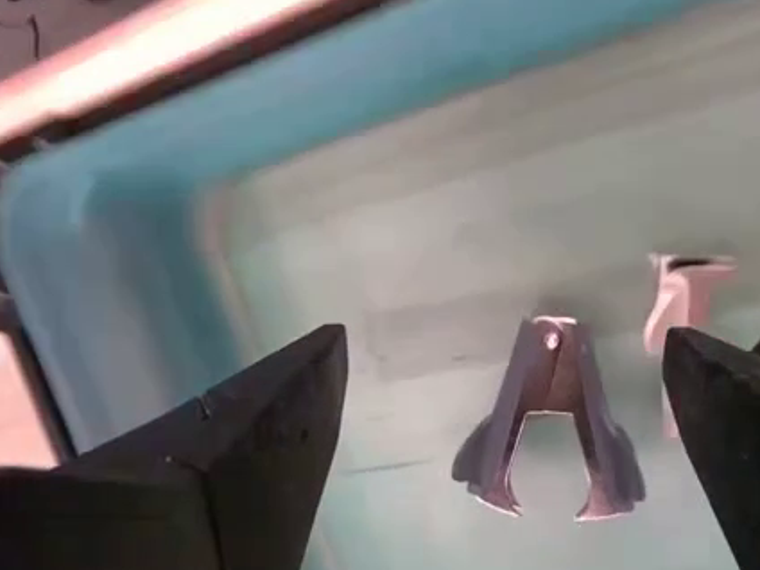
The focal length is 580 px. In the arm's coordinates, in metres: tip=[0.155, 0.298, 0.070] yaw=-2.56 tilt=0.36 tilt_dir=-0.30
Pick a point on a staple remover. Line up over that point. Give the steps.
Staple remover: pixel (552, 380)
Going straight down, the gripper lands at: (541, 315)
Offset right in the image ≈ 0.004 m
Offset up in the image ≈ -0.018 m
Image right, in the arm's axes = (cos(yaw), sin(yaw)) = (cos(-2.56), sin(-2.56)) = (-0.836, -0.549)
Image up, in the arm's axes = (-sin(yaw), cos(yaw)) = (0.549, -0.836)
Move = offset right * image right + offset up * image up = 0.004 * (-0.836, -0.549) + (-0.018) * (0.549, -0.836) = (-0.013, 0.013) m
New position = tip + move = (0.155, 0.298) + (-0.013, 0.013) = (0.142, 0.311) m
Distance to move = sqrt((-0.013)^2 + 0.013^2) = 0.018 m
Lined up before the move (within 0.02 m)? 0.018 < 0.02, so yes
